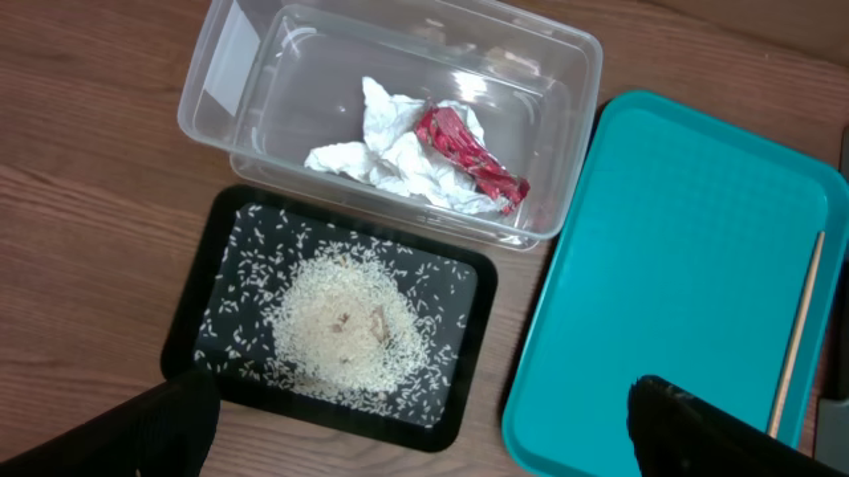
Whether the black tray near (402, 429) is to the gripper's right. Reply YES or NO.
NO
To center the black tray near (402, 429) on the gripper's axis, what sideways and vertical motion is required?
It's 2.2 centimeters to the left and 27.8 centimeters down.
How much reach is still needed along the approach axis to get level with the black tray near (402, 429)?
Estimated 22.3 centimeters.
